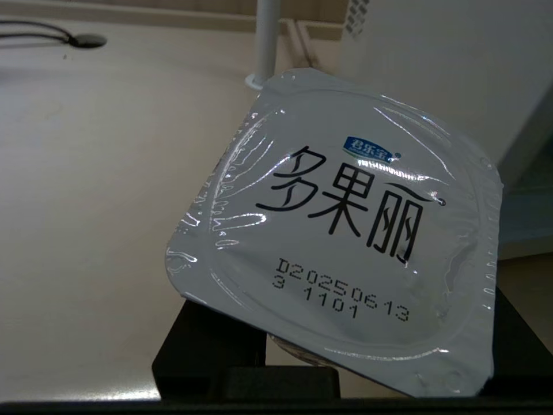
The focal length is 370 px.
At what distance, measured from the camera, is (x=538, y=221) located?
331 millimetres

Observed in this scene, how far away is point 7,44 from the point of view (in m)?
0.537

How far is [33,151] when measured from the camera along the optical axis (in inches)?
15.94

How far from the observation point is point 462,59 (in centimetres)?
28.8

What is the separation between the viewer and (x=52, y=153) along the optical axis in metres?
0.406

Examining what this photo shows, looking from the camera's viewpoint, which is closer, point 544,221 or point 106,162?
point 544,221

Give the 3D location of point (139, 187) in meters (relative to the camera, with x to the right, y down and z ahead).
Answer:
(-0.137, -0.021, 0.385)

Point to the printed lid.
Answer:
(345,230)

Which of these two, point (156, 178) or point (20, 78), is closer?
point (156, 178)

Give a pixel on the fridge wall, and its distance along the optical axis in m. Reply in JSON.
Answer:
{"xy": [449, 63], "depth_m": 0.304}

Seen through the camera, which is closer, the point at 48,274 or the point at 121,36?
the point at 48,274

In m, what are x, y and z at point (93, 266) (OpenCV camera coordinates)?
(-0.153, 0.049, 0.323)

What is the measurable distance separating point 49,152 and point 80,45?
9.10 inches

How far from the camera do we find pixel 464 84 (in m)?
0.288

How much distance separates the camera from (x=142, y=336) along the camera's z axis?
0.943 ft

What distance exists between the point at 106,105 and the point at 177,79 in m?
0.103

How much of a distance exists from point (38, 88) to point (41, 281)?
0.286m

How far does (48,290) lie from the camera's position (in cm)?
30.5

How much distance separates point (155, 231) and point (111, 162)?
0.107 meters
